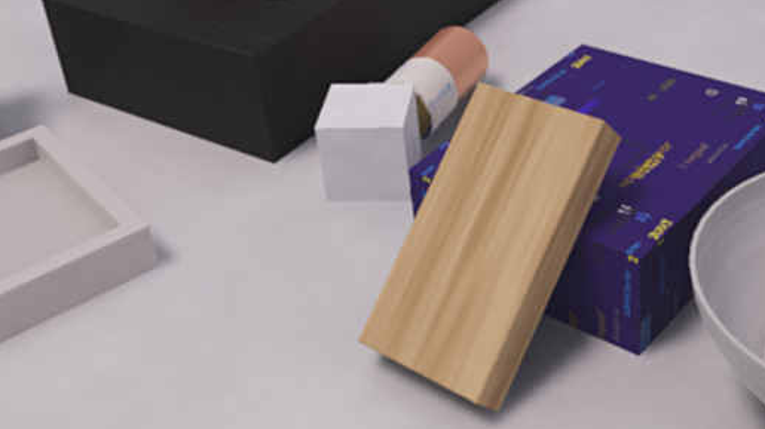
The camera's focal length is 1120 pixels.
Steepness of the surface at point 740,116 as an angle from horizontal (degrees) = 0 deg
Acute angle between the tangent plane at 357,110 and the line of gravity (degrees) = 90 deg
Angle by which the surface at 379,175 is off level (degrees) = 90 deg
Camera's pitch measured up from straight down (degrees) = 55 deg
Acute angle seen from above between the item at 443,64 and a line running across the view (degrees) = 61 deg
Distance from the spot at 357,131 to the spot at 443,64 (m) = 0.06 meters
